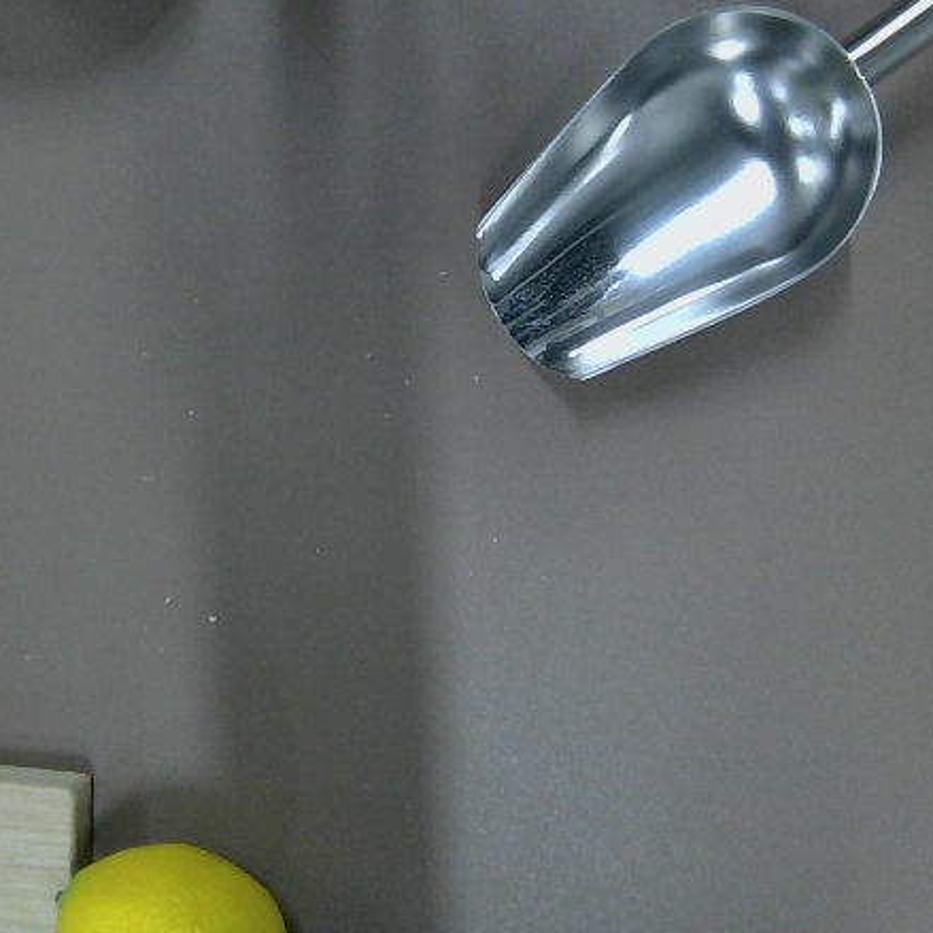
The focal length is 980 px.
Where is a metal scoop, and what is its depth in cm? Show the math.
Pixel: (693, 192)
Opposite edges: (699, 17), (875, 192)
Span in the image = √((875 − 699)² + (192 − 17)²) = 248 px
Actual span ≈ 8.4 cm
Distance = focal length × actual span / span in the image = 980 × 8.4 / 248 = 33.2 cm
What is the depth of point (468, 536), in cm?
38.5
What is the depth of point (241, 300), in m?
0.391
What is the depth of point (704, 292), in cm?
34.8
